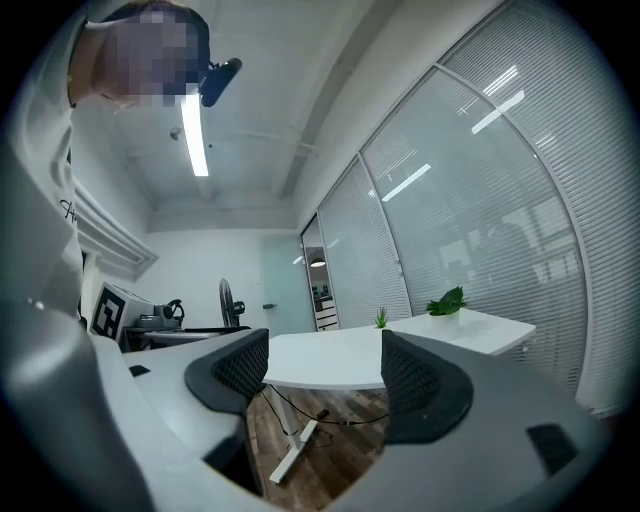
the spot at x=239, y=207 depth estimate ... 270.3 cm
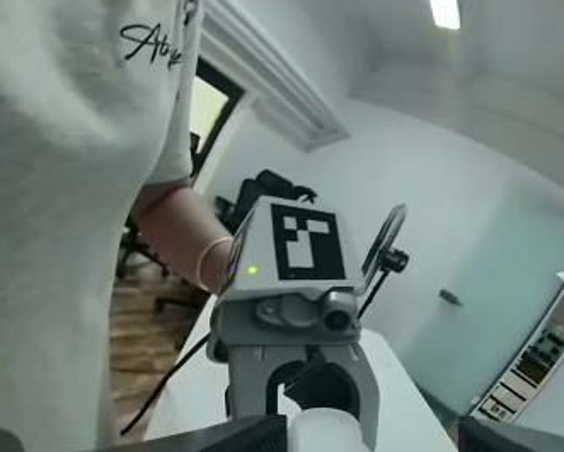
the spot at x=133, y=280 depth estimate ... 212.4 cm
